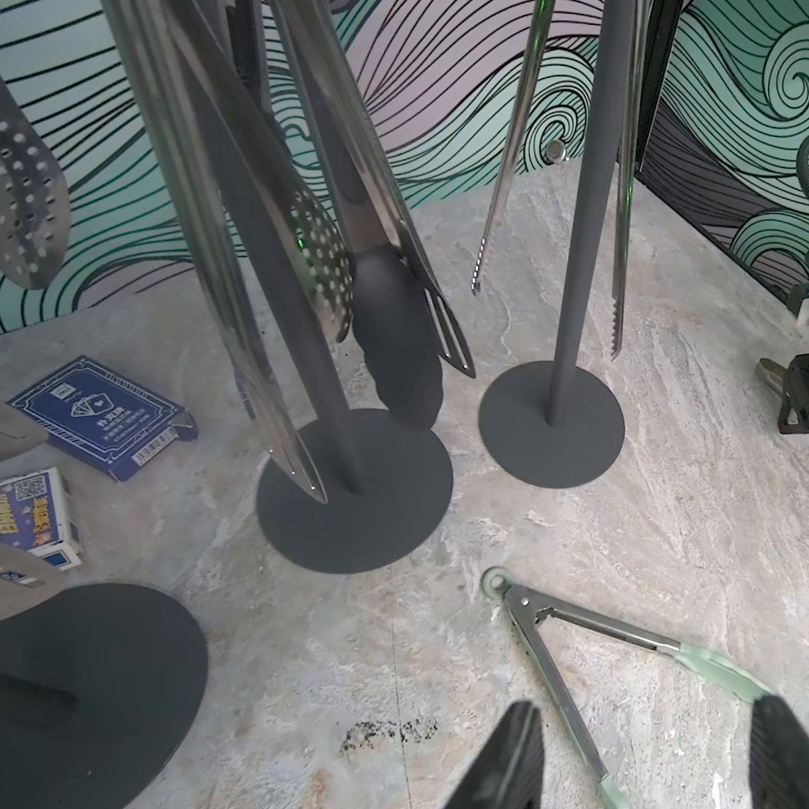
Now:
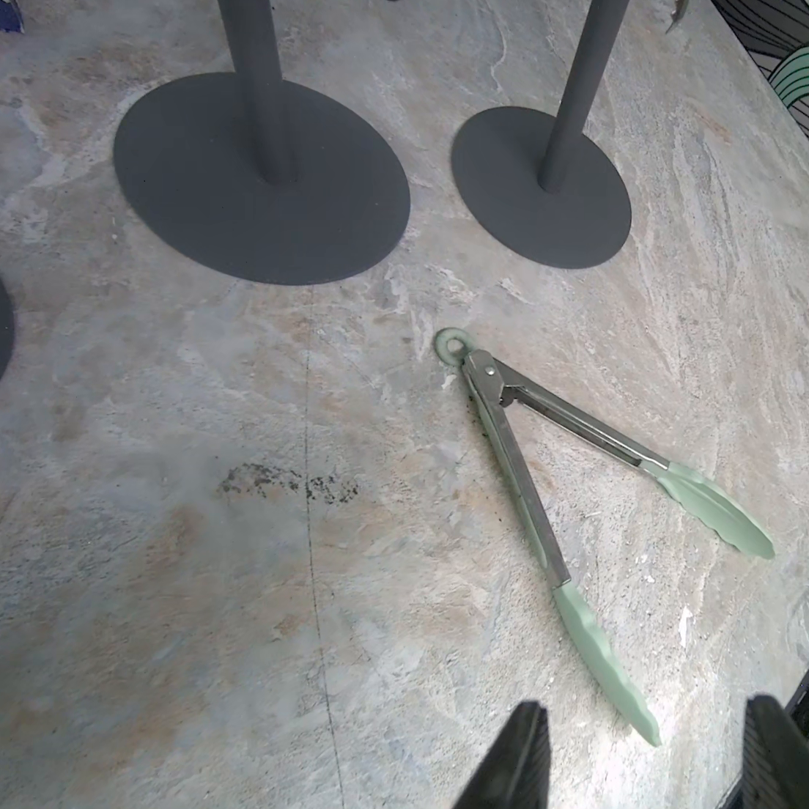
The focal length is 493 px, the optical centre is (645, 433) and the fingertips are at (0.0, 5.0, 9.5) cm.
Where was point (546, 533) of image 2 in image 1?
[583, 735]
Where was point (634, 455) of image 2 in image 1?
[650, 643]
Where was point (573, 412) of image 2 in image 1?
[595, 618]
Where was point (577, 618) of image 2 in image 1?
out of view
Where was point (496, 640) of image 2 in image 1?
out of view
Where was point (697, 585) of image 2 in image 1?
[724, 749]
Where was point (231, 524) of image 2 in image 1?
[351, 776]
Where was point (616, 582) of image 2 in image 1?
[650, 761]
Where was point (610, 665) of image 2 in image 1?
out of view
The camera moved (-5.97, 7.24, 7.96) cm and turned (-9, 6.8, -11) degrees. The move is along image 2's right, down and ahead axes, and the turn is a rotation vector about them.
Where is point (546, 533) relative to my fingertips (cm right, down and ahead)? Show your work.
Same point in image 1: (583, 735)
Lens distortion: small, but non-square pixels can throw off triangulation
Depth by eye ~ 27.1 cm
Right of the camera ~ -5.5 cm
Down from the camera ~ 5.1 cm
From the fingertips = (right, down, depth) - fingertips = (-5.5, 5.1, 27.1) - (0.0, 5.0, 9.5) = (-5.5, 0.1, 17.6) cm
Would the fingertips close on that exact spot? no
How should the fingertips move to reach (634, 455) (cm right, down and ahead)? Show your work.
Same point in image 1: (650, 643)
Lens distortion: small, but non-square pixels can throw off triangulation
Depth by eye ~ 33.1 cm
Right of the camera = (x - centre x) * depth / focal length = (634 - 645) * 33.1 / 493 = -0.7 cm
Down from the camera = (y - centre y) * depth / focal length = (455 - 433) * 33.1 / 493 = 1.5 cm
From the fingertips = (right, down, depth) - fingertips = (-0.7, 1.5, 33.1) - (0.0, 5.0, 9.5) = (-0.7, -3.5, 23.6) cm
Would the fingertips close on that exact spot? no
